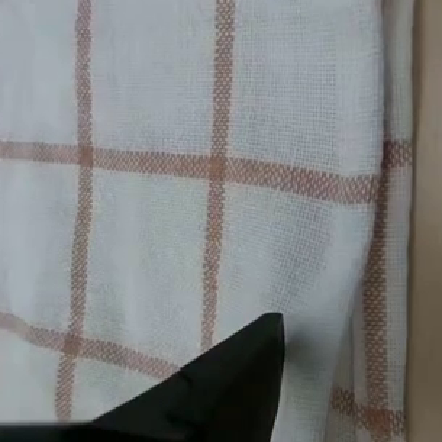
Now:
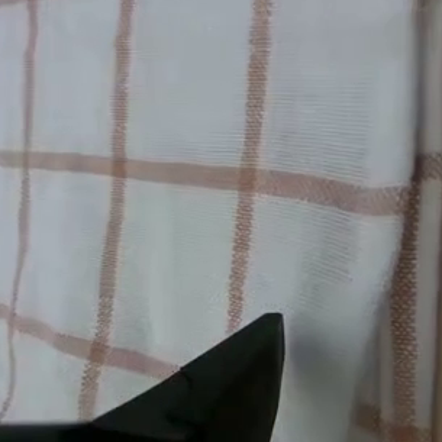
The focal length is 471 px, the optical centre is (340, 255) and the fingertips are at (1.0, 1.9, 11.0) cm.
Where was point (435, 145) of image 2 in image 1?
[402, 132]
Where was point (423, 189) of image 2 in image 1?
[392, 176]
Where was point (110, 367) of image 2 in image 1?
[85, 359]
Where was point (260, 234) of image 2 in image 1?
[232, 222]
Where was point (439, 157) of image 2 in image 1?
[407, 143]
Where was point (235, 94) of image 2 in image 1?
[202, 81]
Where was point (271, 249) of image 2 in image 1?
[244, 238]
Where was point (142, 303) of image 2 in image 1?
[115, 294]
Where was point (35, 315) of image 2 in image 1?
[6, 308]
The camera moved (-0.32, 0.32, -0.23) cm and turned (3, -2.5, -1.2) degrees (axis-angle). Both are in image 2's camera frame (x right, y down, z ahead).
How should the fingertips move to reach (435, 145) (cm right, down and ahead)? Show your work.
Match in image 1: (402, 132)
Lens distortion: small
Corrected for the turn = (402, 132) rotated by (-3, 2.5, 1.2) degrees = (424, 159)
Disparity in y = 159 − 145 = 14 px
Pixels from centre = 159 − 255 = -96 px
Depth = (focal length × move down − pixels from centre × move ahead) / disparity = (471 × 0.32 − (-96) × (-0.23)) / 14 = (150.72 − 22.08) / 14 = 128.64 / 14 = 9.2 cm
Right of the camera = (x − centre x) × depth / focal length = (435 − 340) × 9.2 / 471 = 1.9 cm
Down from the camera = (y − centre y) × depth / focal length = (145 − 255) × 9.2 / 471 = -2.1 cm
From the fingertips = (right, down, depth) − fingertips = (1.9, -2.1, 9.2) − (1.0, 1.9, 11.0) = (0.9, -4.0, -1.8) cm
Would closing now pinch that exact spot? no
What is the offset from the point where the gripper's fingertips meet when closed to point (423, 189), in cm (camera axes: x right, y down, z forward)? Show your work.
Match in image 1: (392, 176)
Lens distortion: small
Corrected for the turn = (392, 176) rotated by (-3, 2.5, 1.2) degrees = (414, 202)
Disparity in y = 202 − 189 = 13 px
Pixels from centre = 202 − 255 = -53 px
Depth = (focal length × move down − pixels from centre × move ahead) / disparity = (471 × 0.32 − (-53) × (-0.23)) / 13 = (150.72 − 12.19) / 13 = 138.53 / 13 = 10.7 cm
Right of the camera = (x − centre x) × depth / focal length = (423 − 340) × 10.7 / 471 = 1.9 cm
Down from the camera = (y − centre y) × depth / focal length = (189 − 255) × 10.7 / 471 = -1.5 cm
From the fingertips = (right, down, depth) − fingertips = (1.9, -1.5, 10.7) − (1.0, 1.9, 11.0) = (0.9, -3.4, -0.3) cm
Would closing now pinch that exact spot? no
